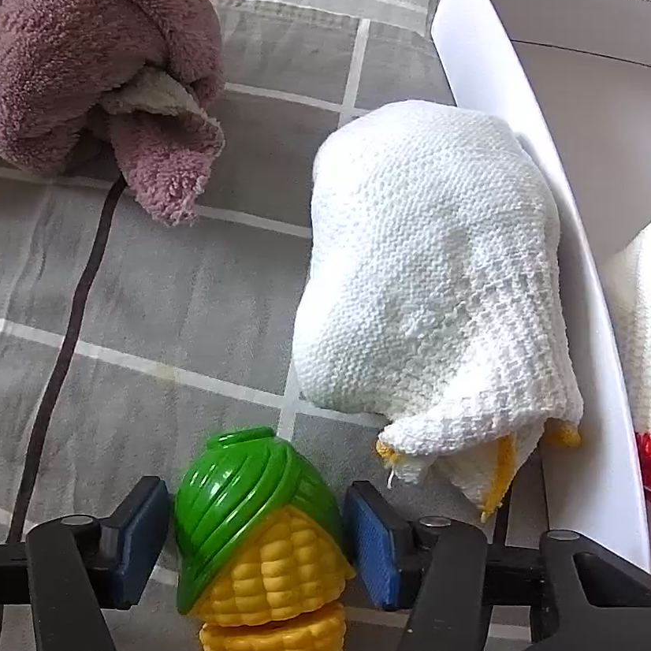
Q: What's the minimum gripper opening that fits around the corn at pixel (290,569)? Use inches. No need to be exact. Spell it out.
A: one inch
Q: For this photo, is the mauve plush at pixel (93,14) or the box at pixel (640,96) closer to the camera?
A: the mauve plush
